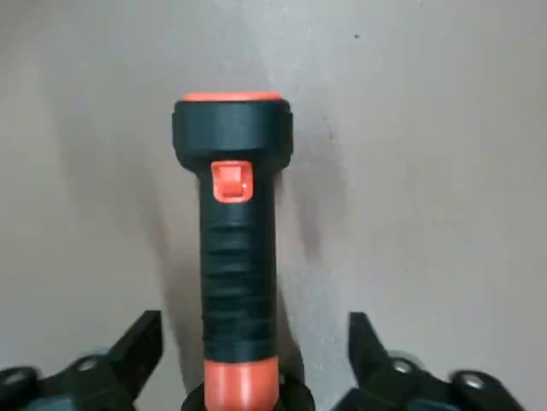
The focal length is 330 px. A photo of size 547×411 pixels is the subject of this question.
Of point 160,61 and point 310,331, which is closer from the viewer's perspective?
point 160,61

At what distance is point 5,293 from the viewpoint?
0.192 m

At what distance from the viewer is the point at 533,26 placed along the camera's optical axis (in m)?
0.180

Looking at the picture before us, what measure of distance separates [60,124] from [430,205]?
0.700 feet

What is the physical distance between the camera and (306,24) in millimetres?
178

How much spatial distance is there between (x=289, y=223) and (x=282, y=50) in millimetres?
95

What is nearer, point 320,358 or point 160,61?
point 160,61

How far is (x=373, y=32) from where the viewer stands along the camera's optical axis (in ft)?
0.587

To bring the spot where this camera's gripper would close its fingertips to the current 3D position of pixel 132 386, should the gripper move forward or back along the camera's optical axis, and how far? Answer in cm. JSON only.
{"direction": "back", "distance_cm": 4.4}

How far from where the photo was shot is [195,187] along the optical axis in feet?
0.615

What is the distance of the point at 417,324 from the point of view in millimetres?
200

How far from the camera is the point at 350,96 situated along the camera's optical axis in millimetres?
183

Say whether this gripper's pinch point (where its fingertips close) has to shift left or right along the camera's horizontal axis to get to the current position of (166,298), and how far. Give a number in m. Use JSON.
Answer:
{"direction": "left", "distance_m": 0.056}

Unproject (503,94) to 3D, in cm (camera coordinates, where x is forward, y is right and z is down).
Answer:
(18.4, 12.8, -6.5)

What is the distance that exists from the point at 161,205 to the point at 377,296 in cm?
13.7

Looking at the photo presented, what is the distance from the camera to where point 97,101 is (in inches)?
7.11

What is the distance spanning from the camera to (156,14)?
0.176 meters

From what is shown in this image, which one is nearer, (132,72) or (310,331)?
(132,72)

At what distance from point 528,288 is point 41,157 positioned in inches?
11.59

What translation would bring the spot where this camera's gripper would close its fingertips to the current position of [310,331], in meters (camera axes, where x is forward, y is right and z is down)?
(0.043, 0.030, 0.022)

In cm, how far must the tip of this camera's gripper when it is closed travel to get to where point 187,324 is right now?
6.2

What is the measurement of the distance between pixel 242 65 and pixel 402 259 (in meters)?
0.143

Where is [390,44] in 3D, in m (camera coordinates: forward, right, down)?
(0.180, 0.063, -0.091)

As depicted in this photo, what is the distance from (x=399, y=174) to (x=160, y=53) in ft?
0.486

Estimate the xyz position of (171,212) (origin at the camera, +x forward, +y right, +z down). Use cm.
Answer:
(18.9, -5.9, 0.1)
